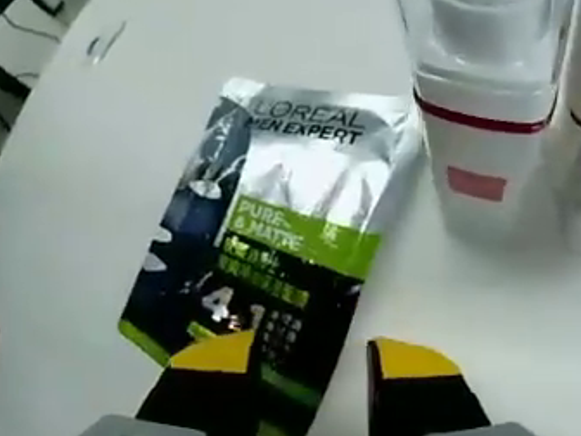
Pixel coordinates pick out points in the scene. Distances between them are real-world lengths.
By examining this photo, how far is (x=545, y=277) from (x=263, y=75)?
18.0 cm

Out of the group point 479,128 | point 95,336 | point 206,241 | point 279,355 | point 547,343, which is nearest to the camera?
point 479,128

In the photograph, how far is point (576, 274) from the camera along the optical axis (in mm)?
106

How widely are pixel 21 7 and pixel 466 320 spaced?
2100 mm

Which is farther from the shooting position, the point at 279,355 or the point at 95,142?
the point at 95,142

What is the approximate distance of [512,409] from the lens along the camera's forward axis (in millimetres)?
102

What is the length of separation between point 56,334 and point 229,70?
224 millimetres

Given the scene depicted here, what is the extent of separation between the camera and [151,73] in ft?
0.859

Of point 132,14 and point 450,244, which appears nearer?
point 450,244

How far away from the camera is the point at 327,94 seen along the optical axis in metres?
0.174

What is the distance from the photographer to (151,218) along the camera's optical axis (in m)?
0.205

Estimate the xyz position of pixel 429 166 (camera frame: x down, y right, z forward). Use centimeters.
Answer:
(-2.1, 5.9, 14.5)

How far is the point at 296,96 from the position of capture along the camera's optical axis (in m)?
0.184

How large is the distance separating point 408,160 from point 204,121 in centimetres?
12.5

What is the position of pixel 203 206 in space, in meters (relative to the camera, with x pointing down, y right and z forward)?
(-0.005, -0.045, 0.184)

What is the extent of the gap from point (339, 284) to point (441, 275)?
40 millimetres

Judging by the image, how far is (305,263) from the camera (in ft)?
0.493

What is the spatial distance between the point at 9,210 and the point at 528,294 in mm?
445

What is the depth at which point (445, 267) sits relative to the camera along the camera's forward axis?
130 mm

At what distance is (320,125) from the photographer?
16.9 cm

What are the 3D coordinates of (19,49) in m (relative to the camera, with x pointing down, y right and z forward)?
(-0.773, -1.364, 1.298)

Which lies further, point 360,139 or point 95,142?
point 95,142

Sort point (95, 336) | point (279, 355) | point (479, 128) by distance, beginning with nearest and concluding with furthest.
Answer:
point (479, 128) → point (279, 355) → point (95, 336)
